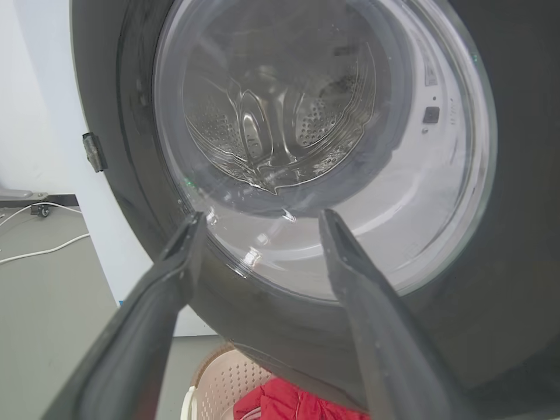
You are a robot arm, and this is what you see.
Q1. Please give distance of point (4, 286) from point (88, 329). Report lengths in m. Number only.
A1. 0.332

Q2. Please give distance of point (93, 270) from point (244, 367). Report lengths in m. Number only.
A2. 0.562

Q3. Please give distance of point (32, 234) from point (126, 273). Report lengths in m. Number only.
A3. 0.704

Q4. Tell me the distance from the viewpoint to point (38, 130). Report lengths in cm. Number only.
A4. 87.4

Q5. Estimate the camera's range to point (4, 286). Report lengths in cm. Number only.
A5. 72.0

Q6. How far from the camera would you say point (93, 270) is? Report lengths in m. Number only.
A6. 0.777

